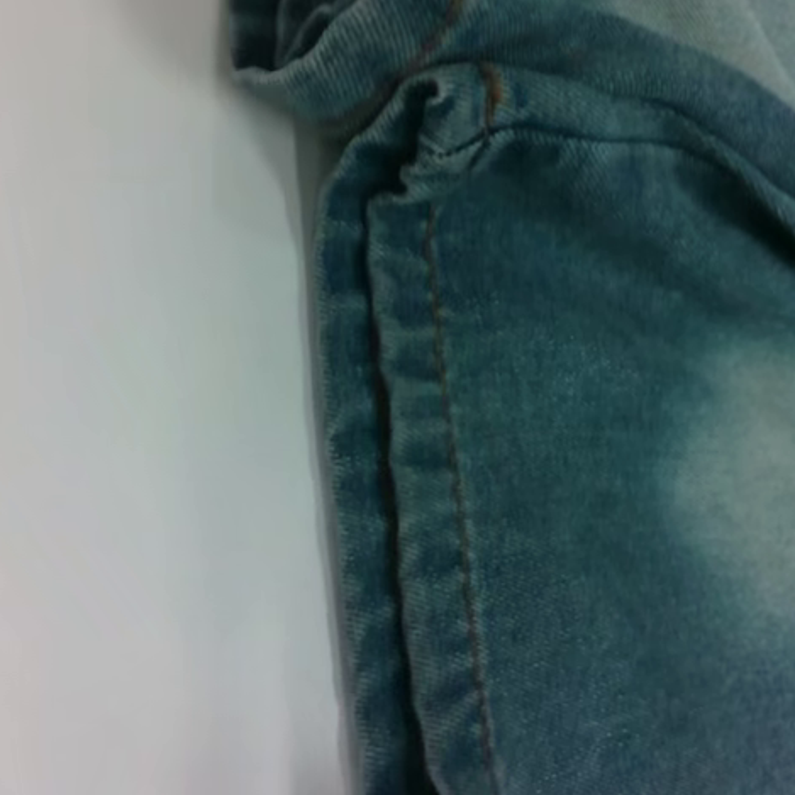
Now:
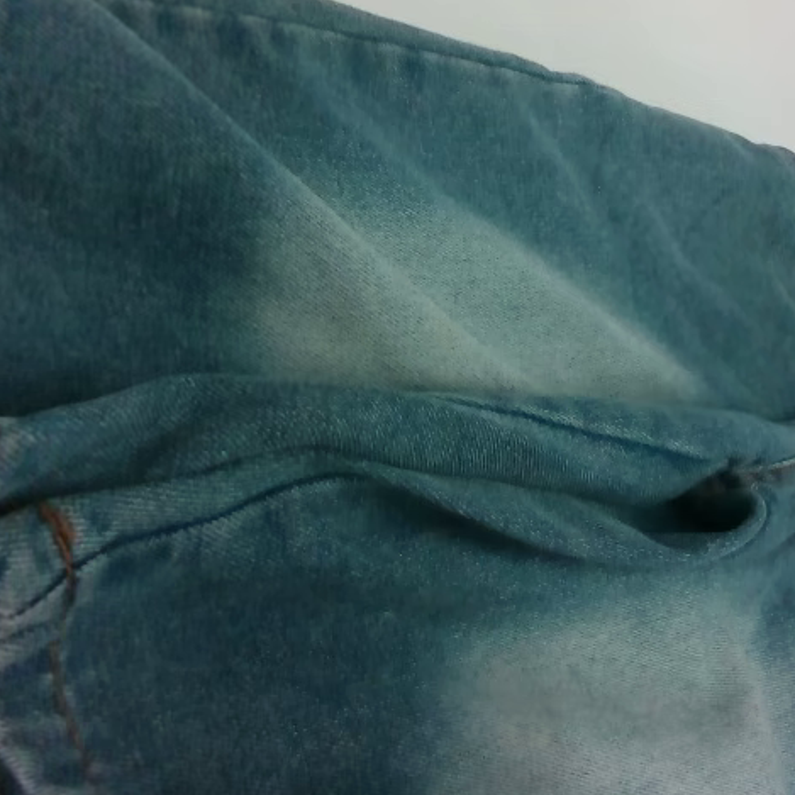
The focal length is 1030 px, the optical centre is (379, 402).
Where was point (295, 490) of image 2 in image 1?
[650, 147]
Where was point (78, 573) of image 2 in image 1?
[491, 139]
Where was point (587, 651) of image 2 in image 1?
out of view
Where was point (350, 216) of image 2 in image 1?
out of view
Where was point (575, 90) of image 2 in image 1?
out of view
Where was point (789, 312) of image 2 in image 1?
out of view
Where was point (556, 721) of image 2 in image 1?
[792, 438]
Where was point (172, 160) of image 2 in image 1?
out of view
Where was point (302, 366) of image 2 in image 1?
hidden
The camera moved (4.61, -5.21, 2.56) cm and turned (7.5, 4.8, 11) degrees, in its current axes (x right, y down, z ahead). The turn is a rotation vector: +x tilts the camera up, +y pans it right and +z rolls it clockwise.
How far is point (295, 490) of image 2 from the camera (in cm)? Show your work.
In image 1: (650, 147)
Lens distortion: small
Corrected for the turn = (650, 147) rotated by (-7.5, -4.8, -11) degrees = (516, 252)
Disparity in y = 252 - 490 = -238 px
Pixels from centre = 252 - 402 = -150 px
Depth = (focal length * move down - pixels from centre * move ahead) / disparity = (1030 * (-5.21) - (-150) * 2.56) / (-238) = (-5366.3 - (-384)) / (-238) = -4982.3 / (-238) = 20.9 cm
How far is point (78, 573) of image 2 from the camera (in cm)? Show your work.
In image 1: (491, 139)
Lens distortion: small
Corrected for the turn = (491, 139) rotated by (-7.5, -4.8, -11) degrees = (365, 271)
Disparity in y = 271 - 573 = -302 px
Pixels from centre = 271 - 402 = -131 px
Depth = (focal length * move down - pixels from centre * move ahead) / disparity = (1030 * (-5.21) - (-131) * 2.56) / (-302) = (-5366.3 - (-335.36)) / (-302) = -5030.94 / (-302) = 16.7 cm
